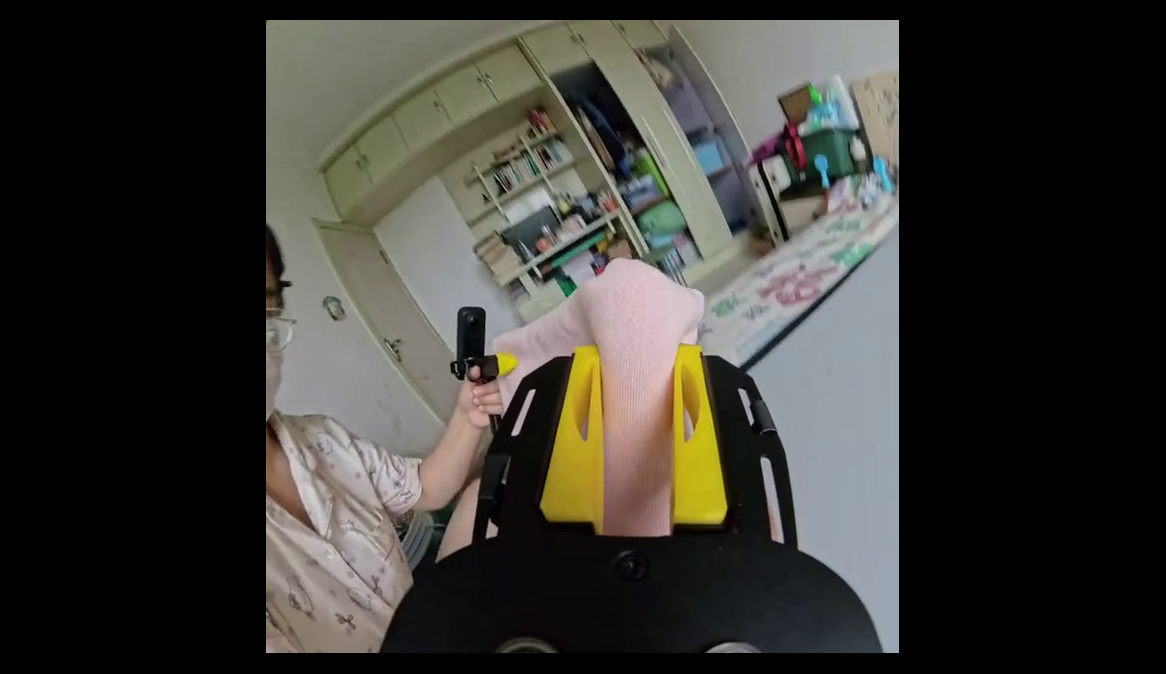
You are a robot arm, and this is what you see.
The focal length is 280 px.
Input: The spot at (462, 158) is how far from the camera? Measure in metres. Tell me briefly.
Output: Roughly 2.80 m.
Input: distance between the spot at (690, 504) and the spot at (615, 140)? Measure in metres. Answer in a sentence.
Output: I'd say 3.06 m.
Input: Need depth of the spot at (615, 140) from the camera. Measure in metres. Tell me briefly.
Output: Roughly 2.38 m from the viewpoint.
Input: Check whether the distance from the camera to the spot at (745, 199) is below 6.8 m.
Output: yes
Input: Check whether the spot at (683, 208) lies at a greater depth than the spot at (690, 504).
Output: yes
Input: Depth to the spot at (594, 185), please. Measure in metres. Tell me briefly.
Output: Depth: 2.74 m.
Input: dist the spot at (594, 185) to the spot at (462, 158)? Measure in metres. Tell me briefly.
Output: Approximately 1.62 m.
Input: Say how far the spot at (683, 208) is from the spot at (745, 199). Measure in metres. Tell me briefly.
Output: Just about 1.04 m.
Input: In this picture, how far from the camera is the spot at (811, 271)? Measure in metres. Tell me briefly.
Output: Depth: 0.70 m.
